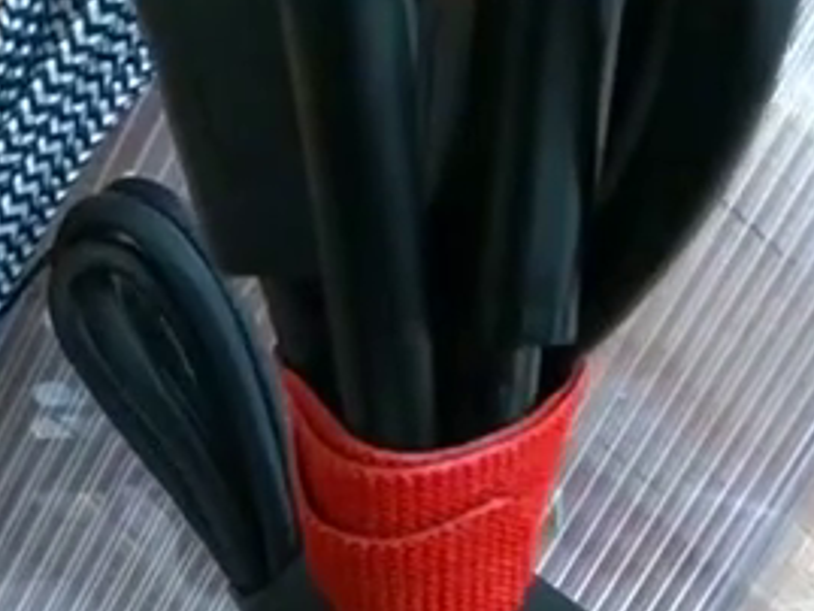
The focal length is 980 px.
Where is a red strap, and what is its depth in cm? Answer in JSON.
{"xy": [419, 521], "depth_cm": 7.1}
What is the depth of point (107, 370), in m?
0.125
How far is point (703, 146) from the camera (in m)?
0.066
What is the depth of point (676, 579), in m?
0.140
